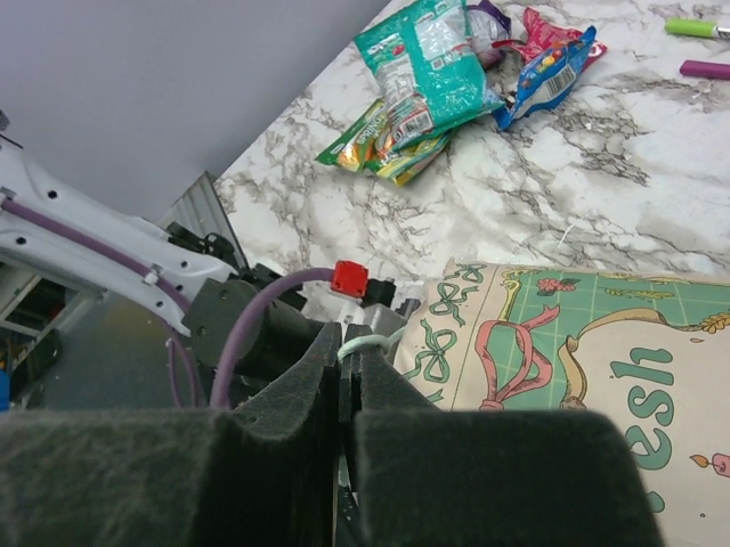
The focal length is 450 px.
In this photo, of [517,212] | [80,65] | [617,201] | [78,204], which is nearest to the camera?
[78,204]

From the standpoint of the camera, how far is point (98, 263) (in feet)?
0.984

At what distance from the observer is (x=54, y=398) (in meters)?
0.776

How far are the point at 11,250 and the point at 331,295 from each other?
0.309 meters

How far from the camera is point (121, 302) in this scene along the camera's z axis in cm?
78.8

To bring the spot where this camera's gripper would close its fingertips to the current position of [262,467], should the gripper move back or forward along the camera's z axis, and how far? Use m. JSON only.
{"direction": "back", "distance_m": 0.110}

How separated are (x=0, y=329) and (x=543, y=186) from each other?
2.802m

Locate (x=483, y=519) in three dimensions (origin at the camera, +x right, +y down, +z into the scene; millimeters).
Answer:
(8, 16, 30)

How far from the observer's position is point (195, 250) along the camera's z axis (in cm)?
53.4

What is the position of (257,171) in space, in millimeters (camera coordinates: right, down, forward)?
(-179, -170, 731)

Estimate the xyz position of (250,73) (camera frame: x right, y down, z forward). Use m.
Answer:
(-0.194, -0.335, 0.740)

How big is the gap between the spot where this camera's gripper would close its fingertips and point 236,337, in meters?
0.130

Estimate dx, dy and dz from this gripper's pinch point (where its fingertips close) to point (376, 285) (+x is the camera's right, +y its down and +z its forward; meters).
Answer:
(0.012, -0.013, 0.089)

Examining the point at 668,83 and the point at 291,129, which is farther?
the point at 291,129

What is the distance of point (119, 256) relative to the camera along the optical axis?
30.4 cm

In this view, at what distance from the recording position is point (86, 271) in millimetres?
298

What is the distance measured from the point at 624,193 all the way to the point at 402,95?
25.4cm

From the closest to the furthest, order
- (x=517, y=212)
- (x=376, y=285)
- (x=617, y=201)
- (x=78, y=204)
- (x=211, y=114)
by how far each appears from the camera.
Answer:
(x=376, y=285), (x=78, y=204), (x=617, y=201), (x=517, y=212), (x=211, y=114)

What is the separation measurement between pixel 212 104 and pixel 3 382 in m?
0.704

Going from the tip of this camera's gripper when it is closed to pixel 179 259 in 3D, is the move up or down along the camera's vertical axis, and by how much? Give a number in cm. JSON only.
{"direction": "up", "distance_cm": 3.0}

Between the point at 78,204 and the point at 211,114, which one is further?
the point at 211,114

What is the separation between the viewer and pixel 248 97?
763mm

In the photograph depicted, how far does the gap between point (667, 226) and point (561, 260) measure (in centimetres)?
8.4

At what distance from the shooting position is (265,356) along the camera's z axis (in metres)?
0.273

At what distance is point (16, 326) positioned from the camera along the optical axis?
2348 millimetres

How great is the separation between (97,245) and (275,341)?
0.455ft

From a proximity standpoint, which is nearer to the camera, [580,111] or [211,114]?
[580,111]
